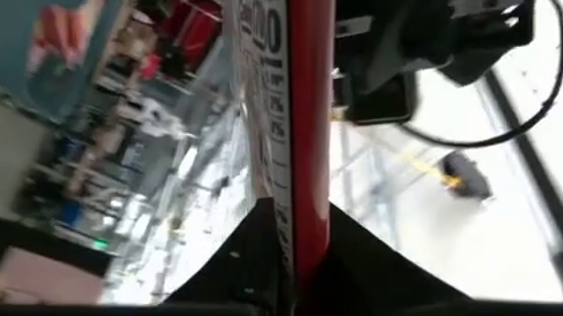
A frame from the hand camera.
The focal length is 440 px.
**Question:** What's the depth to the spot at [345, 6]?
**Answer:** 26.6 centimetres

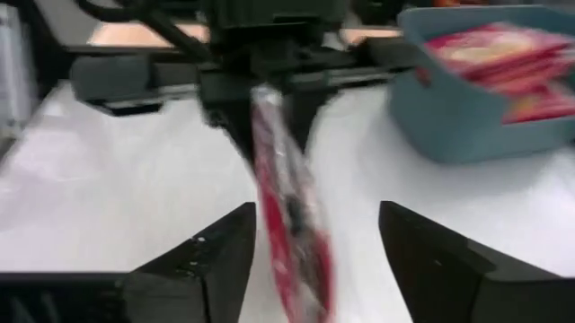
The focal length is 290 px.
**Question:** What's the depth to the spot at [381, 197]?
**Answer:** 32.2 centimetres

